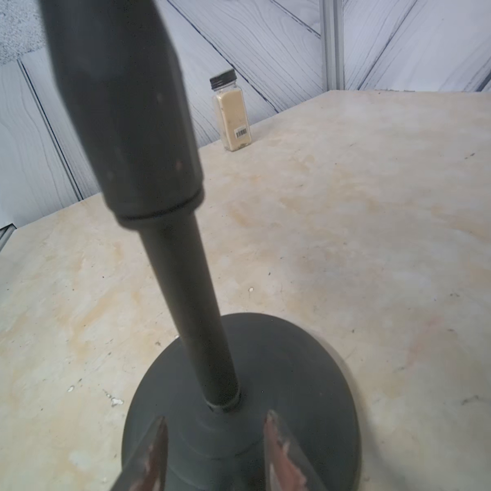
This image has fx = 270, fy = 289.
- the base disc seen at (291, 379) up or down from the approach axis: down
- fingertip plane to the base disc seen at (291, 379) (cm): 3.5
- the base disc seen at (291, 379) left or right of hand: right
